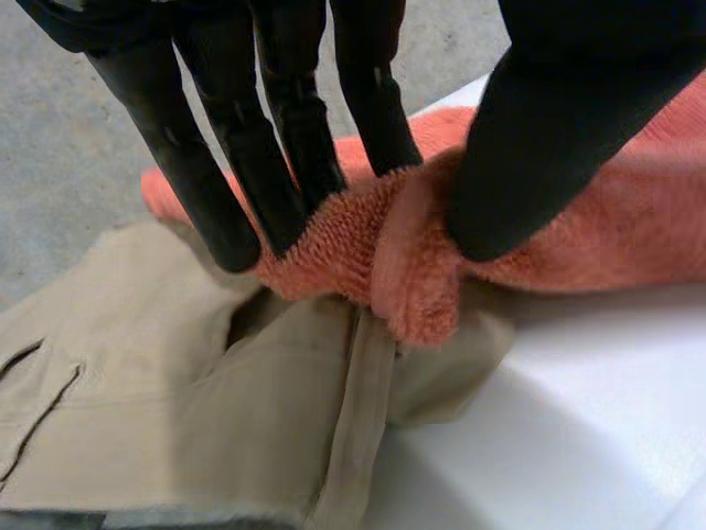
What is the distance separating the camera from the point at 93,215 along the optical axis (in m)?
0.498

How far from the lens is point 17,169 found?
45.7 cm

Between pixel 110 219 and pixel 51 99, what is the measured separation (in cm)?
13.6

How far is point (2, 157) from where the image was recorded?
449mm

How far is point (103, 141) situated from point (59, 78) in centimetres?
7.2

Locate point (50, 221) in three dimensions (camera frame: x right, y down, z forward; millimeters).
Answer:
(-340, -53, 480)

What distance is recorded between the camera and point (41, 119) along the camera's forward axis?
45.8 cm

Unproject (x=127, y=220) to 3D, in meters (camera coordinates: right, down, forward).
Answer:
(-0.271, -0.058, 0.515)

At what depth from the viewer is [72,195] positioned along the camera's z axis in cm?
48.4

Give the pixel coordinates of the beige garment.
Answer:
[166, 387]

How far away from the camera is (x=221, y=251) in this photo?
0.121 metres

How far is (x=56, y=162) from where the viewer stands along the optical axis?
47.2 cm

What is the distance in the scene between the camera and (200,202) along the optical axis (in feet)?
0.377

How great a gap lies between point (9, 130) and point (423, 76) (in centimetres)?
53.2

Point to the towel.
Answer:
(619,222)

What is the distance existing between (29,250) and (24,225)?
27 mm
